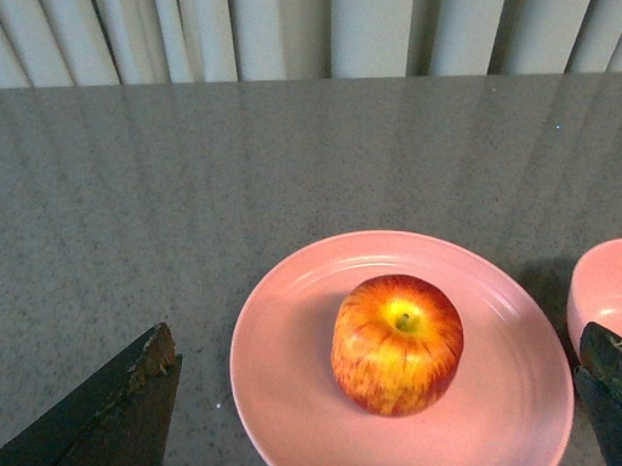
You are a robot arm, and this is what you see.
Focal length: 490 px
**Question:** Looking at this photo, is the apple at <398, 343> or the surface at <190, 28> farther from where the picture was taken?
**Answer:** surface at <190, 28>

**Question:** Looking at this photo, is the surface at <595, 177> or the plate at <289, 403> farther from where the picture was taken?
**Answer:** surface at <595, 177>

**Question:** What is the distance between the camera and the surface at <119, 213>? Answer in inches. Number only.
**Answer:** 16.2

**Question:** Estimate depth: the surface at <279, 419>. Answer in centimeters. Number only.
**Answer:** 26.6

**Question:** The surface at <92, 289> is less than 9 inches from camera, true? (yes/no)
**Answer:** No.

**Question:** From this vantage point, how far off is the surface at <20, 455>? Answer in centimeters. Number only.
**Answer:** 6.6

